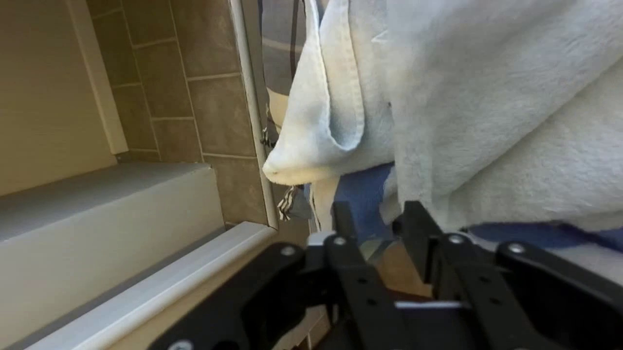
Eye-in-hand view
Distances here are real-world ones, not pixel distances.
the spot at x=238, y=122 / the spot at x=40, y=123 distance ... 0.69 m
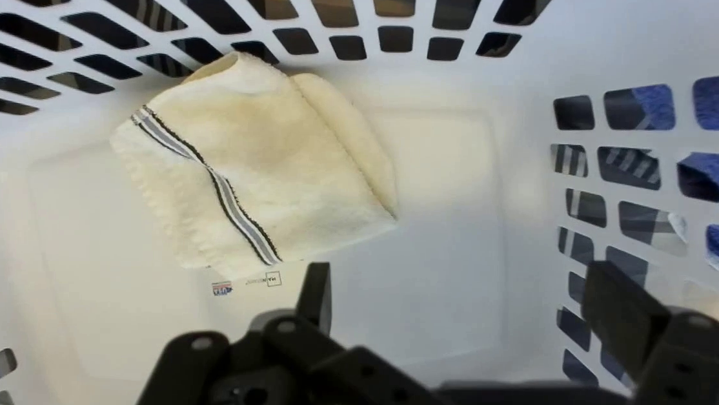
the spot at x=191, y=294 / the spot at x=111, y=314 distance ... 0.08 m
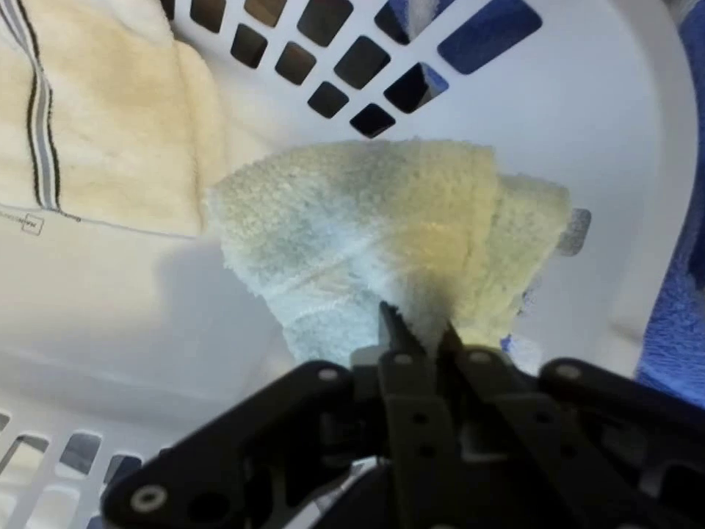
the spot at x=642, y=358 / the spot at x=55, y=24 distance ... 0.37 m
